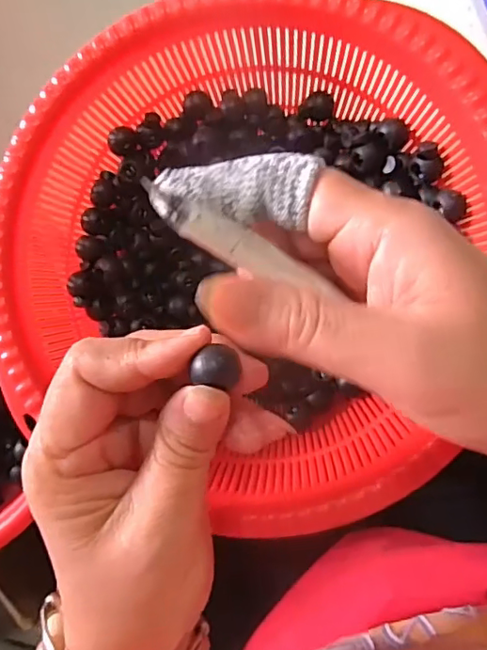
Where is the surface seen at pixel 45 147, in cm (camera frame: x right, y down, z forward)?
(-9.4, -8.5, 25.5)

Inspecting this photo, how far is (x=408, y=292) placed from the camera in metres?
0.152

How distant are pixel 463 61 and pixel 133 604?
0.234 meters

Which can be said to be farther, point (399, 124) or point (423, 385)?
point (399, 124)

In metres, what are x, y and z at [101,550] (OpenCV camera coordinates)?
(-0.044, 0.069, 0.172)

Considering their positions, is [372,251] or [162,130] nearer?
[372,251]

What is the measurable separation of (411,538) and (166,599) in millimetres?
228

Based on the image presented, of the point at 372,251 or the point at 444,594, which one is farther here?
the point at 444,594

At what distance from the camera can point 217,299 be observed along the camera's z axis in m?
0.148

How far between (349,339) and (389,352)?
0.41 inches

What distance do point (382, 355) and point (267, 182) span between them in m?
0.063

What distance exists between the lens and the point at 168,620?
0.181 m

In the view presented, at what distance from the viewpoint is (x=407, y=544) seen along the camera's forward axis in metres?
0.352

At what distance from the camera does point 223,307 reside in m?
0.149

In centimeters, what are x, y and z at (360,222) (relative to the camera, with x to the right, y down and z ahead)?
(3.3, -3.0, 15.7)

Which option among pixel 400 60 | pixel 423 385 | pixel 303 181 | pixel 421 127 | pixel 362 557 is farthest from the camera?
pixel 362 557

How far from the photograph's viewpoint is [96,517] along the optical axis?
174 mm

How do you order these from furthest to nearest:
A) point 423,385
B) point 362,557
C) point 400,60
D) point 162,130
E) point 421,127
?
point 362,557
point 162,130
point 421,127
point 400,60
point 423,385

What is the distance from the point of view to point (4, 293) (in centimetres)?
25.5

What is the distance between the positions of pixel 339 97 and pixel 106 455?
0.678 feet

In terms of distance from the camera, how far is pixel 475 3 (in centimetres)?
29.7

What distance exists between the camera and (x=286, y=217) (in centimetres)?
16.9

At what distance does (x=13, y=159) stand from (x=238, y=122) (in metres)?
0.114
